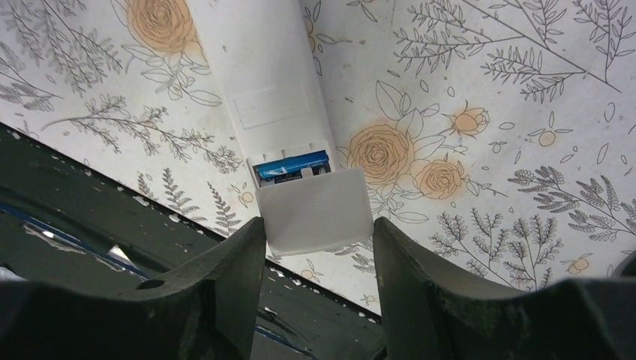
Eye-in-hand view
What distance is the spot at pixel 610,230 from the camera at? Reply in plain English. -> The distance from the camera to the spot at pixel 610,230 is 20.9 centimeters.
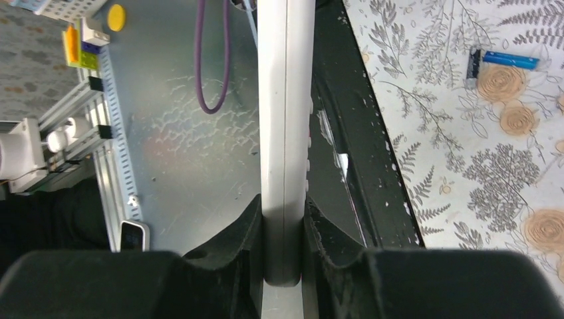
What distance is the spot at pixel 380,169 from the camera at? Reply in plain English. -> The distance from the camera to the spot at pixel 380,169 is 33.3 centimeters.
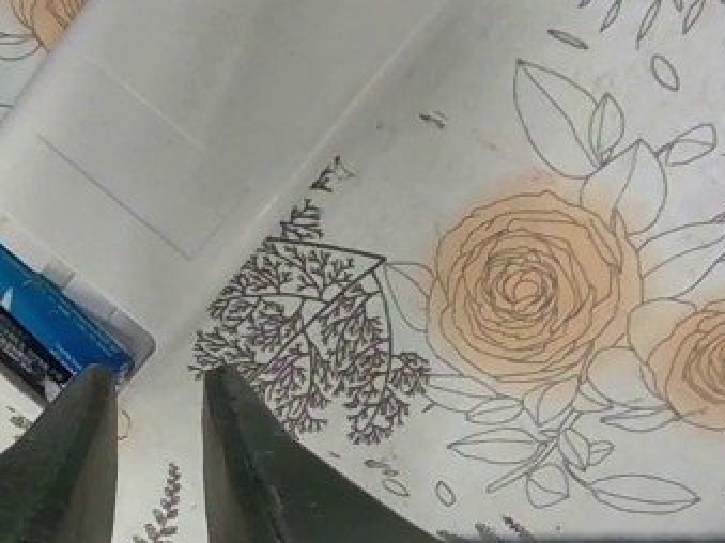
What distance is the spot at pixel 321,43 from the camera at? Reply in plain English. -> The distance from the camera to the spot at pixel 321,43 is 16.6 centimeters.
